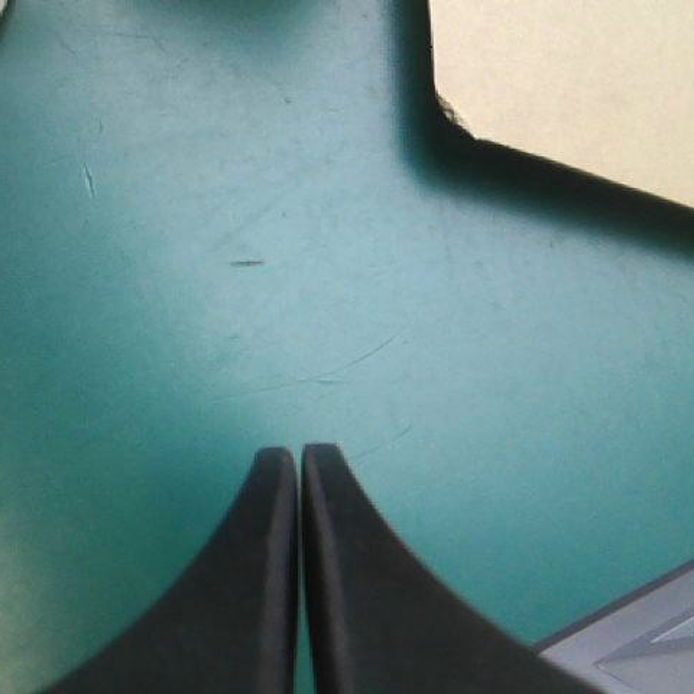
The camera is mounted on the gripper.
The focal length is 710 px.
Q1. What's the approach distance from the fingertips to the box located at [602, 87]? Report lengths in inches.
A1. Approximately 5.2 in.

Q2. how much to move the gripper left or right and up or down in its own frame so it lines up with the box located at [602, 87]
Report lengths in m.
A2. Shift 0.096 m right and 0.058 m up.

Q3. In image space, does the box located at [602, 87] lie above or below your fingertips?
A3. The box located at [602, 87] appears above the fingertips in the 2D image.

